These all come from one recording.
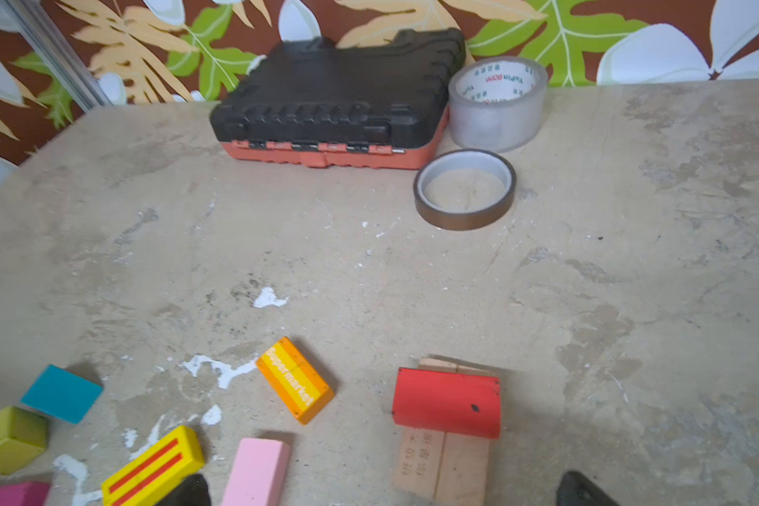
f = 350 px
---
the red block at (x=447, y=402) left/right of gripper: right
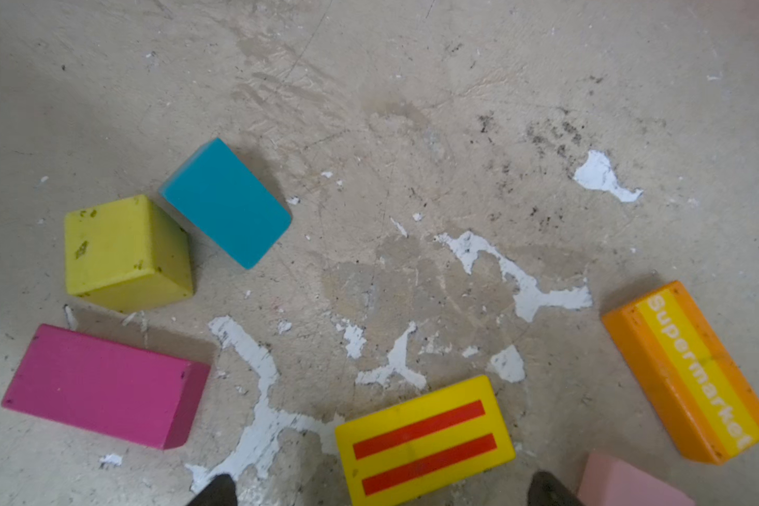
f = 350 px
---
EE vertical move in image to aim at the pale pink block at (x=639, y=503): down
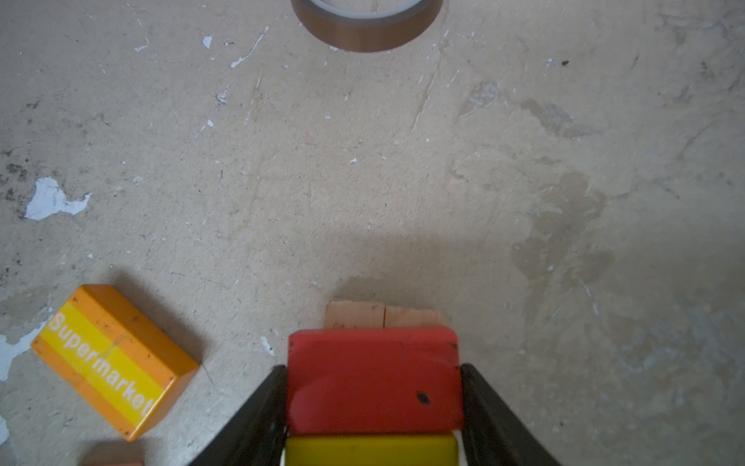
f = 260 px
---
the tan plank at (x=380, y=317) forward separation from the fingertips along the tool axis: 2.0 cm
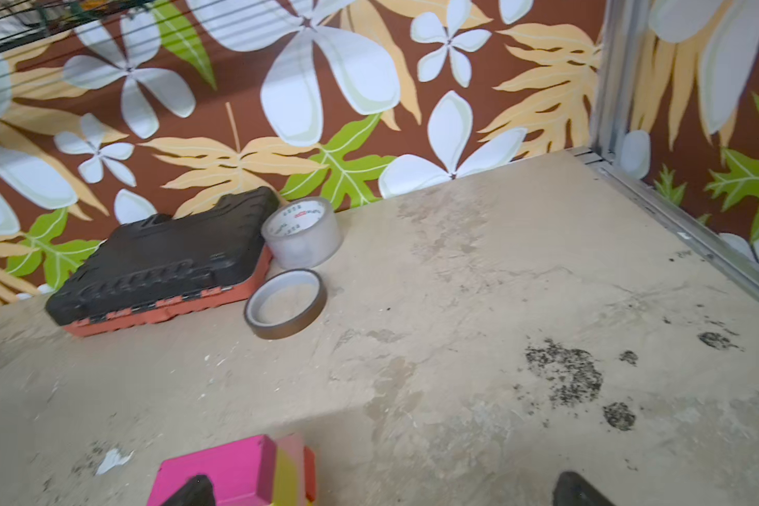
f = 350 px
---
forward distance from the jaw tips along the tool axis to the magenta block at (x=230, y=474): 5.4 cm
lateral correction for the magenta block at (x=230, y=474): left
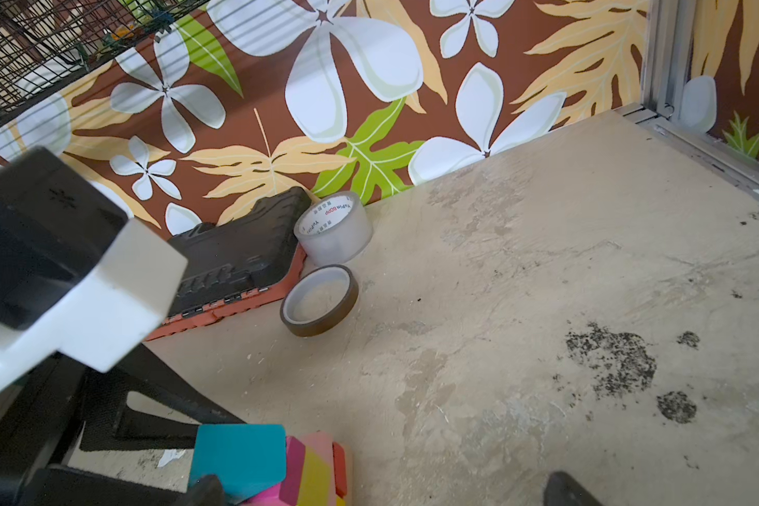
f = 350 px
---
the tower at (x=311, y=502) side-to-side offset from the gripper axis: left 3.6 cm
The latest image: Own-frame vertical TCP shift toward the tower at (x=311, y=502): down
